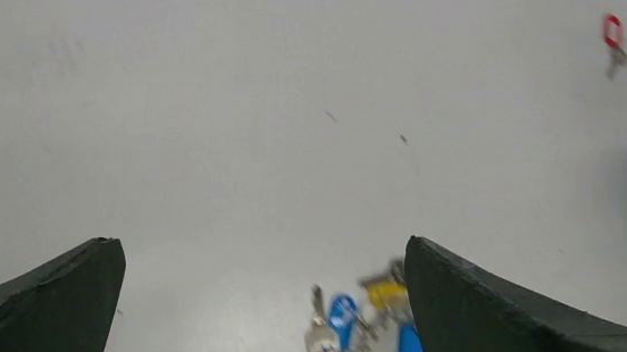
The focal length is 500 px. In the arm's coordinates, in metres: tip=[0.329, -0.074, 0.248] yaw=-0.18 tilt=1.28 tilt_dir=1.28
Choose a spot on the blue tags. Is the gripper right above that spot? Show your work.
Blue tags: at (342, 312)
Spot straight below the gripper: (156, 325)
Error right in the picture ≈ 0.141 m
Error up in the picture ≈ 0.014 m
Picture right, in the arm's axes = (cos(yaw), sin(yaw)) = (cos(-0.18), sin(-0.18)) = (0.984, -0.179)
Picture up, in the arm's axes = (-sin(yaw), cos(yaw)) = (0.179, 0.984)
Move = error right × picture right + error up × picture up = 0.141 × (0.984, -0.179) + 0.014 × (0.179, 0.984) = (0.141, -0.011) m
Target = tip + move = (0.329, -0.074) + (0.141, -0.011) = (0.470, -0.085) m
Distance to move = √(0.141² + (-0.011)²) = 0.141 m
Lined up (within 0.02 m)? 0.141 ≥ 0.02, so no
